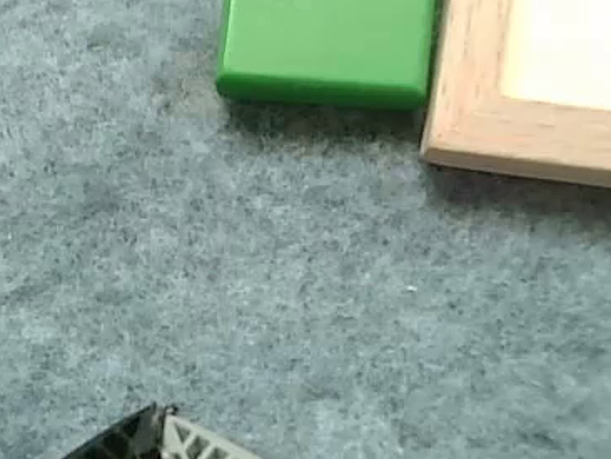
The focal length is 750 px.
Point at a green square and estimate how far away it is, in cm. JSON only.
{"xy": [333, 5], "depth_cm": 12.5}
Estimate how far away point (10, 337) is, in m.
0.14
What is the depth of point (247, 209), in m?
0.13
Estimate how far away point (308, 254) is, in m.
0.13
